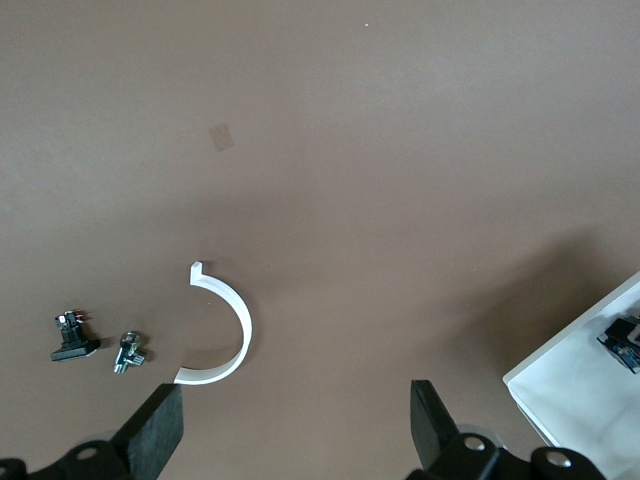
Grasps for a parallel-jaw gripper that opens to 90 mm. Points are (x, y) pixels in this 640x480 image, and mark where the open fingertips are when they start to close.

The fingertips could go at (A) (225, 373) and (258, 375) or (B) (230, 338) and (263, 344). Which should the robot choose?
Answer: B

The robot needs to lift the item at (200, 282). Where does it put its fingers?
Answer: [[236, 329], [259, 334]]

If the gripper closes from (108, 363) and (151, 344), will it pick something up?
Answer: Yes

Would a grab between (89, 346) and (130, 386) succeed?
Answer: No

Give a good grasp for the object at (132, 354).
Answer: [[114, 348], [153, 357]]

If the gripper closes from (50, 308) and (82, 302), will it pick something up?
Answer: No

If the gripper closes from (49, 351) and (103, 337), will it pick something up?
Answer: Yes

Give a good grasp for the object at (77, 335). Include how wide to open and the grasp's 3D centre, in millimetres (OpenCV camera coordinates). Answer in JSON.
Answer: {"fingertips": [[47, 350], [106, 337]], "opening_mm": 90, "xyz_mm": [-350, 142, 546]}

